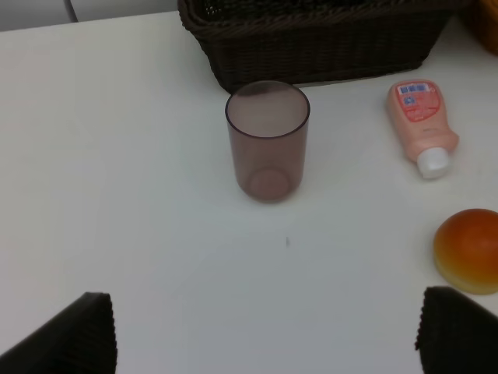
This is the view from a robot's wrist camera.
> Check this for me: is the mauve cup narrower than 3 centimeters? Write 1 for yes and 0 for no.
0
> With respect to the dark basket at (291, 42), what is the relative position of the mauve cup at (267, 113) along the camera's left/right, up/down and forward/back axes? (Unit: cm) Count right and up and forward as positive.
(-2.5, -7.9, -5.8)
